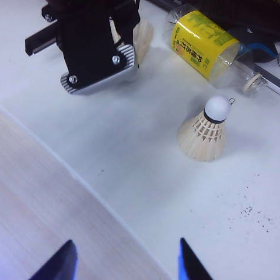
What is the fingertip distance to the upright shuttlecock @ [203, 136], in centimeters? Just the number.
22.7
